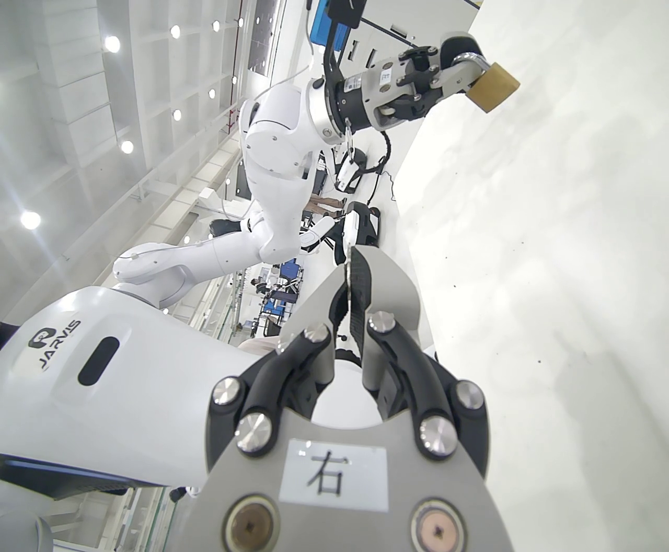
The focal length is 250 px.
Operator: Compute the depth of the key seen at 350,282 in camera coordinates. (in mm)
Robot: 138 mm from the camera.
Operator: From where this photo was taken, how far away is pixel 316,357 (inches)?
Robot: I'd estimate 3.7 in.
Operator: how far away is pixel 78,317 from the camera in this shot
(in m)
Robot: Maybe 0.311 m.
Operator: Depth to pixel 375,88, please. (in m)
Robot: Roughly 0.282 m from the viewpoint.
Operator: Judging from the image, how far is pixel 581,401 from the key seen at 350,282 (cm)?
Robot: Somewhere around 21.0 cm.
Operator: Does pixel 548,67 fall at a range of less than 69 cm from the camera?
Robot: Yes.
